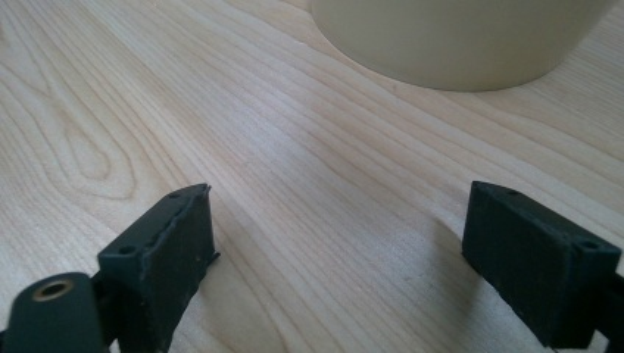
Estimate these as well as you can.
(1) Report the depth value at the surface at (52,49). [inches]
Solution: About 5.6in
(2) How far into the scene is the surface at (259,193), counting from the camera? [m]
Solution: About 0.109m
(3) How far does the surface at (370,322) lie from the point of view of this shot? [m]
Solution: About 0.090m
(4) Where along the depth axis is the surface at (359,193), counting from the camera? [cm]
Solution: About 10.9cm
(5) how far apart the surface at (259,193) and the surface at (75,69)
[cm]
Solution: About 10.3cm
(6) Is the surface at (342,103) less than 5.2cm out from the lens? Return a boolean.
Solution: False
